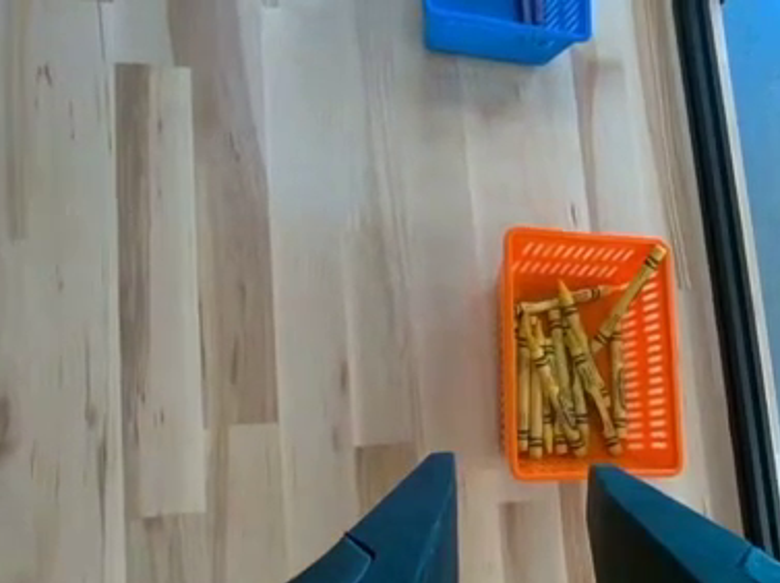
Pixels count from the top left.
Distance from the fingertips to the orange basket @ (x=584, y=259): 35 cm.
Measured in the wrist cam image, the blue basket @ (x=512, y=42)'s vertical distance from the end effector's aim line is 11 cm up.
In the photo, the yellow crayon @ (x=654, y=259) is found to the right of the gripper.
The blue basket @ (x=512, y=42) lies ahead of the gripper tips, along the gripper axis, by 41 cm.
